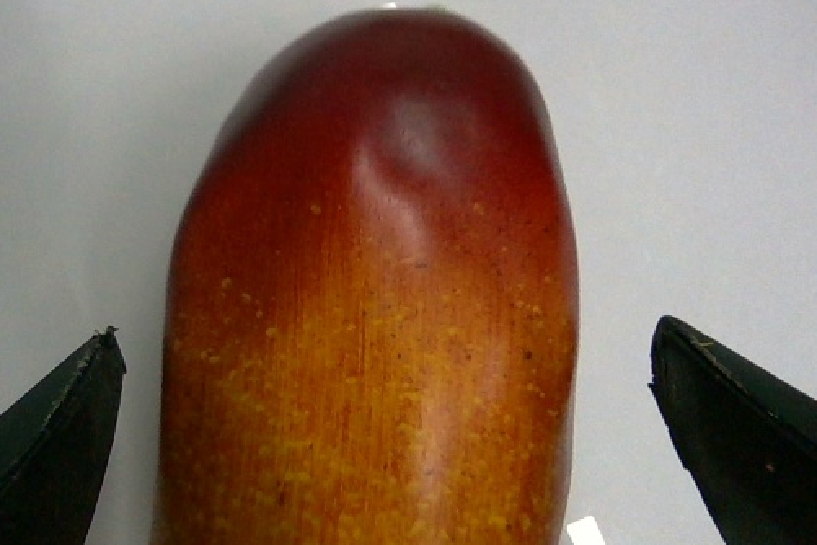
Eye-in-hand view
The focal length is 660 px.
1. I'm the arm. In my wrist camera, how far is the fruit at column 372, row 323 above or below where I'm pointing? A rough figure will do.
Up by 2 centimeters.
